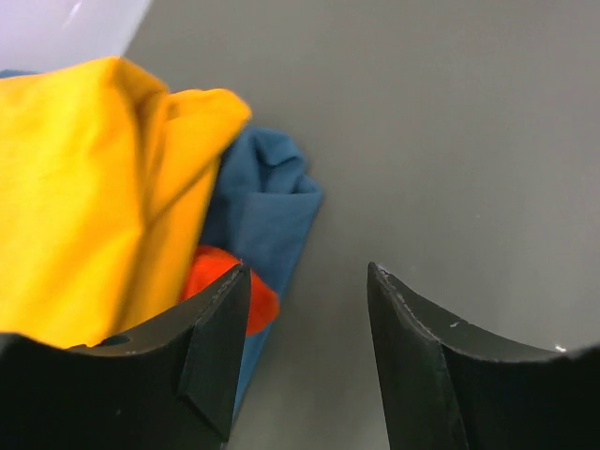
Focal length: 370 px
Give an estimate of the distance between point 123,86 and point 363,42. (Unit: cm) Answer: roughly 14.7 cm
Give an estimate of the distance between point 215,92 and point 310,172. (Unit: cm) Answer: roughly 6.6 cm
Give an estimate of the distance between point 388,114 and point 241,217. (Unit: cm) Answer: roughly 10.1 cm
Camera distance of point 264,298? (Unit: cm) Answer: roughly 15.8 cm
